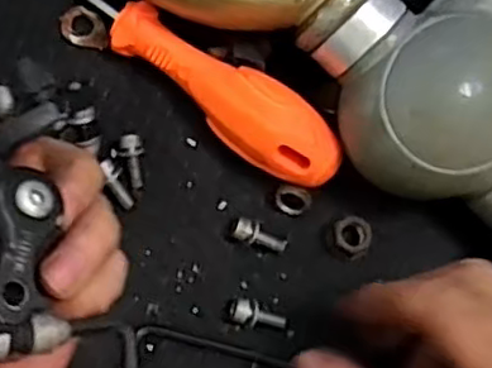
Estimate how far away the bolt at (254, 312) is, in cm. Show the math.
Edges: (228, 309), (287, 320)
Actual size ~ 2.3 cm
Size in the image = sqrt((287 - 228)**2 + (320 - 309)**2) = 60 px
Focal length ~ 790 px
Distance from the camera = focal length * actual size / size in the image = 790 * 2.3 / 60 = 30.3 cm
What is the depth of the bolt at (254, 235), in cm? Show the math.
Edges: (230, 226), (287, 244)
Actual size ~ 2.4 cm
Size in the image = sqrt((287 - 230)**2 + (244 - 226)**2) = 60 px
Distance from the camera = focal length * actual size / size in the image = 790 * 2.4 / 60 = 31.6 cm
